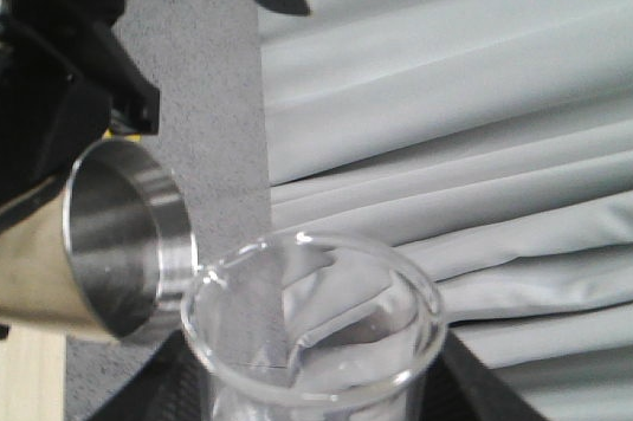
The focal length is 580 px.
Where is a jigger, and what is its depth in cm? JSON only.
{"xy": [89, 256], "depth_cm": 13.2}
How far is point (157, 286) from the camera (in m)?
0.145
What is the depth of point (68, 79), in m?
0.152
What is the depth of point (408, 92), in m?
0.638
